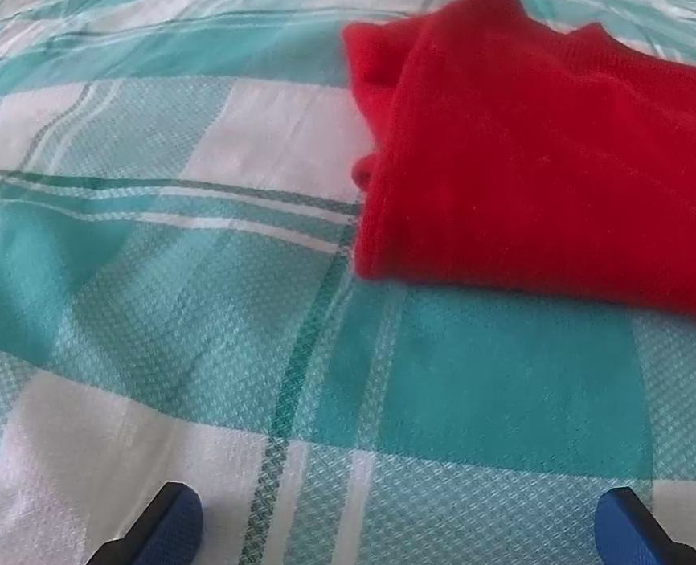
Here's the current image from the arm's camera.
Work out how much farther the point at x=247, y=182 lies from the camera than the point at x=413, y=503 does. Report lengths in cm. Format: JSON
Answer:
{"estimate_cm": 8.6}
